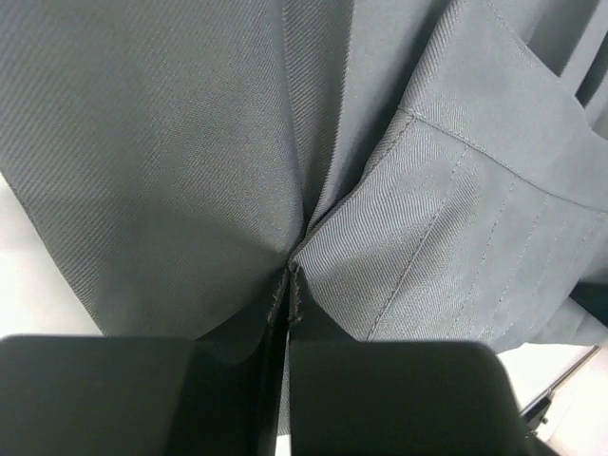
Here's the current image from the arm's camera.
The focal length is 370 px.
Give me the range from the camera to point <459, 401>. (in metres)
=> Maybe 0.030 metres.
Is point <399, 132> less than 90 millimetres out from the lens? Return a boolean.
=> False
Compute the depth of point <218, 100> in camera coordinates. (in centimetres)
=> Maybe 10.2 centimetres.
